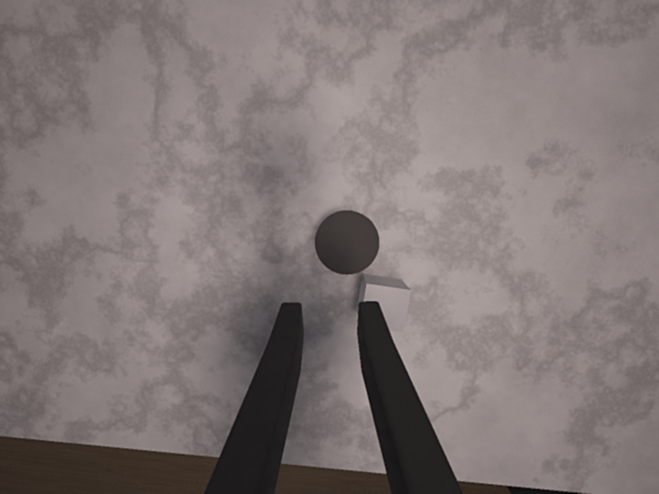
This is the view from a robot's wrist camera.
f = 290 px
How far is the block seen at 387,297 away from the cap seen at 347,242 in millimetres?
49 mm
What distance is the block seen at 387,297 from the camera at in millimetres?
206 mm
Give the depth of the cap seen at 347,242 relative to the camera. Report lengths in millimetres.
216 mm
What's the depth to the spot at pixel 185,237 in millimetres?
235 mm
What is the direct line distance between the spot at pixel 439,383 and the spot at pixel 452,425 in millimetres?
41 mm
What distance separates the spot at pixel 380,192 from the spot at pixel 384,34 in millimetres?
112 mm
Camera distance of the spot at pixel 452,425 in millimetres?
252 mm
